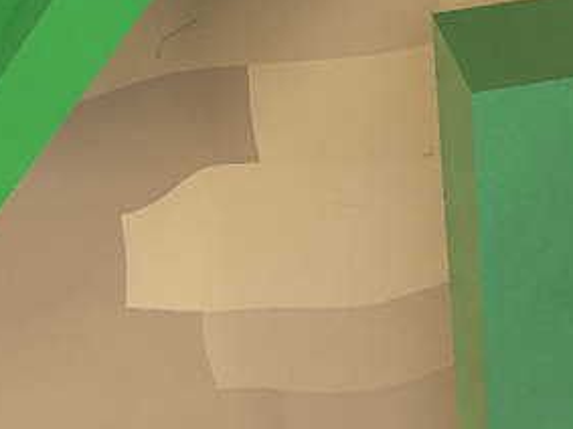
How much more distant than the spot at pixel (537, 197) is the spot at pixel (428, 189)?
1.1 in.
Tell me the distance between the camera and the spot at pixel (412, 355).
7.0 in.
What's the camera's distance to the spot at pixel (422, 191)?
6.4 in.
Quick one: depth of the spot at pixel (82, 179)?
6.2 in.
What's the depth to the spot at pixel (53, 351)?
6.8 in.
What distance is the spot at pixel (250, 122) from the camera at?
6.1 in.
If you measured straight from the spot at pixel (422, 191) to the spot at pixel (537, 197) with a ruler, what would you get?
1.2 in.
What is the direct line distance between the spot at pixel (82, 179) and the spot at pixel (412, 355)?
2.4 in.
